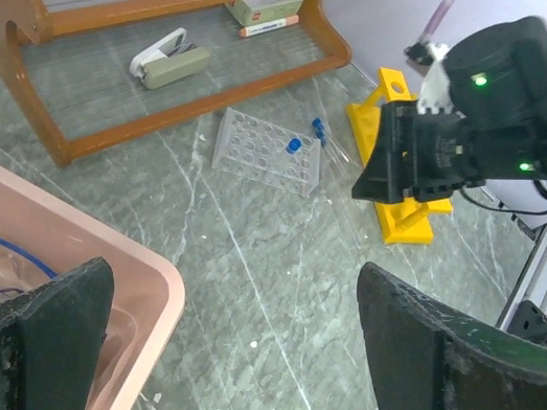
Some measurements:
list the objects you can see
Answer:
A pink bin, a wooden frame, a clear rack with holes, blue-capped tubes, a yellow stand, a marker, a small box, a white and beige item, and black grippers.
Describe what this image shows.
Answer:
A wrist camera looks down at a worktop with a clear plastic rack, blue-capped tubes, a pink bin and a wooden frame, while another black gripper reaches in from the right.
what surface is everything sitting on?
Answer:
A grey-green marbled tabletop
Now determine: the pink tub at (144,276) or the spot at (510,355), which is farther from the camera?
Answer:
pink tub at (144,276)
